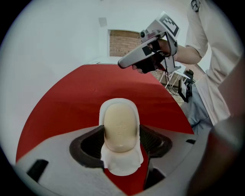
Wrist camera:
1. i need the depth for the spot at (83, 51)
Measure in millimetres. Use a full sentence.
The depth of the spot at (83, 51) is 520 mm.
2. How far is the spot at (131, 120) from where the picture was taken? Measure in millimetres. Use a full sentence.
The estimated depth of the spot at (131, 120) from the camera is 85 mm.
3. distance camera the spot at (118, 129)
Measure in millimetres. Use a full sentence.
In camera coordinates, the spot at (118, 129) has a depth of 80 mm.
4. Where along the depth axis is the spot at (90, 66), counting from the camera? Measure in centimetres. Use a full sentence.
The range from the camera to the spot at (90, 66) is 54.2 cm.
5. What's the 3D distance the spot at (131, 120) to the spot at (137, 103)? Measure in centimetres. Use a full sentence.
Between the spot at (131, 120) and the spot at (137, 103), the distance is 14.6 cm.
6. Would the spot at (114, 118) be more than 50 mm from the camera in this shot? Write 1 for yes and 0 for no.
1
